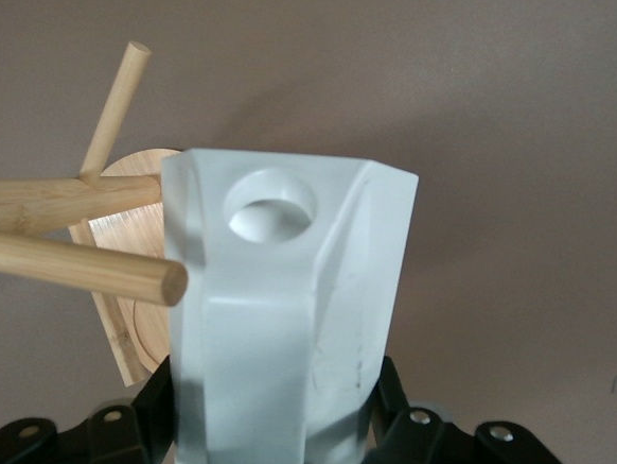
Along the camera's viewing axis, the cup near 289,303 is 3.6 inches out.
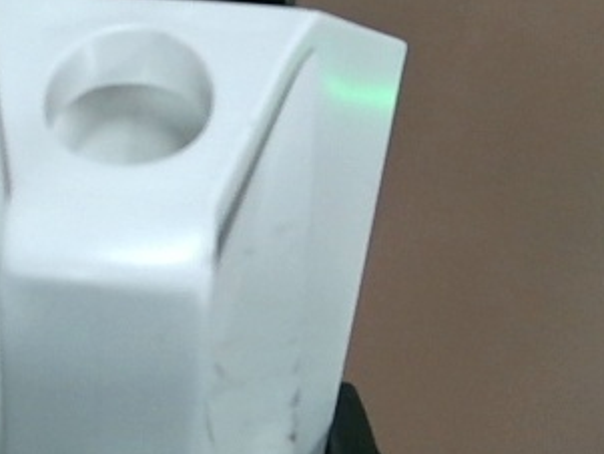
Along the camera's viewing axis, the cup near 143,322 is 4.5 inches out.
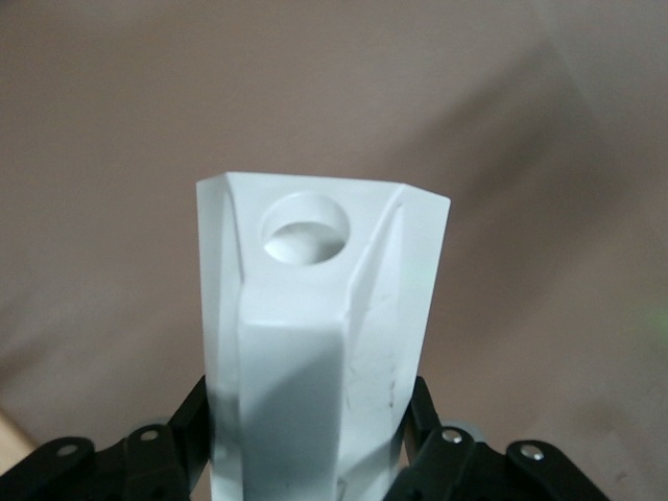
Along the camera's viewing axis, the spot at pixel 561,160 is 23.7 inches out.
